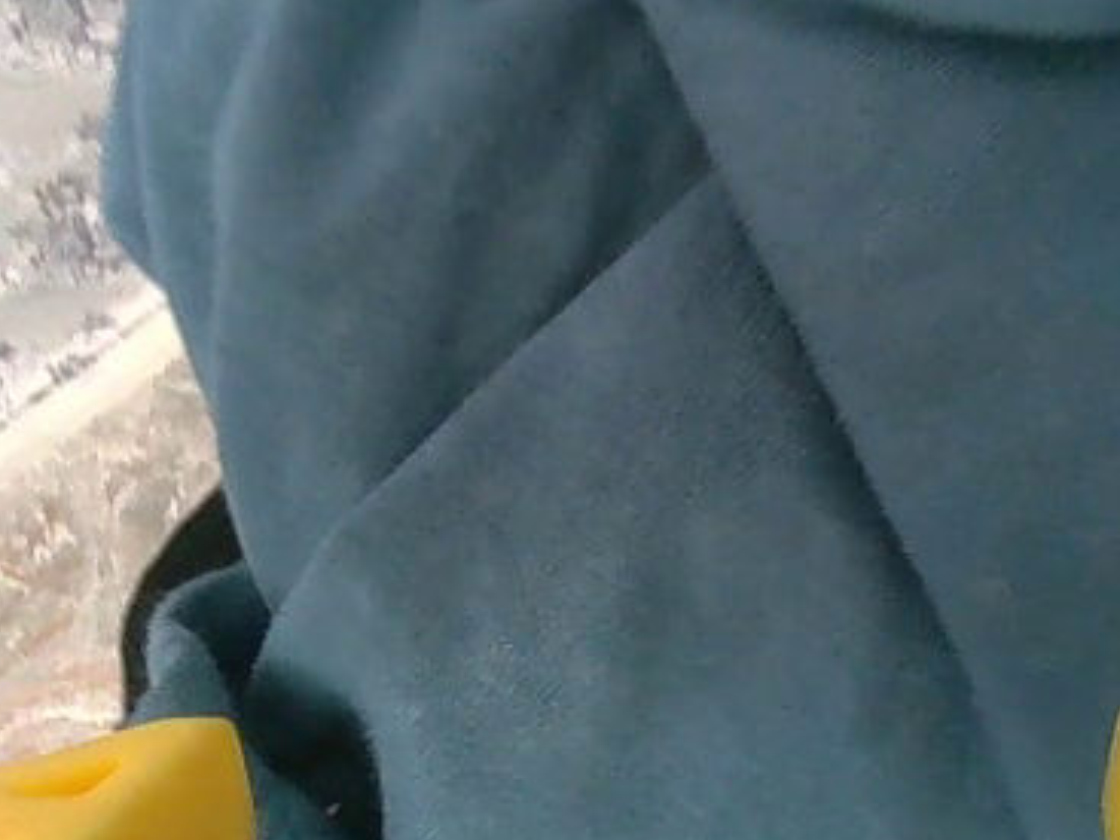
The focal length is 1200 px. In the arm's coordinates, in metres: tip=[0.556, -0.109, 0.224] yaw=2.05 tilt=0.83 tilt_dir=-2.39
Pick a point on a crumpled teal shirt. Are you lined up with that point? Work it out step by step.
Crumpled teal shirt: pixel (904, 346)
Spot straight below the gripper: (760, 760)
Gap right in the picture ~ 0.019 m
Gap up in the picture ~ 0.036 m
Picture right, in the arm's axes = (cos(yaw), sin(yaw)) = (cos(2.05), sin(2.05)) = (-0.461, 0.887)
Picture up, in the arm's axes = (-sin(yaw), cos(yaw)) = (-0.887, -0.461)
Move = gap right * picture right + gap up * picture up = 0.019 * (-0.461, 0.887) + 0.036 * (-0.887, -0.461) = (-0.041, 0.000) m
New position = tip + move = (0.556, -0.109) + (-0.041, 0.000) = (0.515, -0.109) m
Distance to move = sqrt((-0.041)**2 + 0.000**2) = 0.041 m
Lined up (within 0.02 m)? 0.041 >= 0.02, so no
